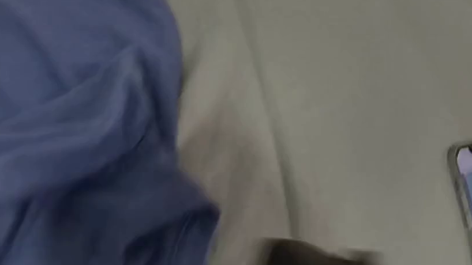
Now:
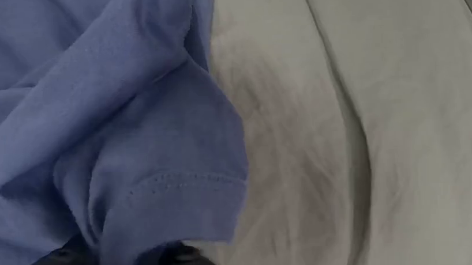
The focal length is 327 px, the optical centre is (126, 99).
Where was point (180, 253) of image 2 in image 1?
on the gripper
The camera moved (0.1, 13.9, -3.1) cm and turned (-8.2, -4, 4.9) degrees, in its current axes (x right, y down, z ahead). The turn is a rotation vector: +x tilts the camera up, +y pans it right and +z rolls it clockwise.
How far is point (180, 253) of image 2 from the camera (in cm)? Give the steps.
Match in image 1: it moves with the camera, so can't triangulate
Estimated depth: about 8.6 cm
